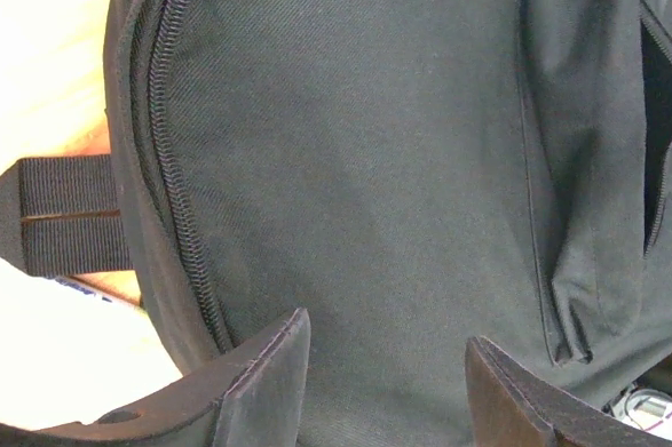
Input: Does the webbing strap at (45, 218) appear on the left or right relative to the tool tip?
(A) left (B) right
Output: (A)
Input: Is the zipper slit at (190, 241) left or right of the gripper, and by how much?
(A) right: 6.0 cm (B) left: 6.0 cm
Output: (B)
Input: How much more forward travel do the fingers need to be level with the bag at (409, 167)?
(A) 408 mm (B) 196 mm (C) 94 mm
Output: (C)
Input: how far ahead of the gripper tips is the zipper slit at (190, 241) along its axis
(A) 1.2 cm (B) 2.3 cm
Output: (B)
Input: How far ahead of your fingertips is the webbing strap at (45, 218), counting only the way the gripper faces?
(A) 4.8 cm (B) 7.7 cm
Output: (B)
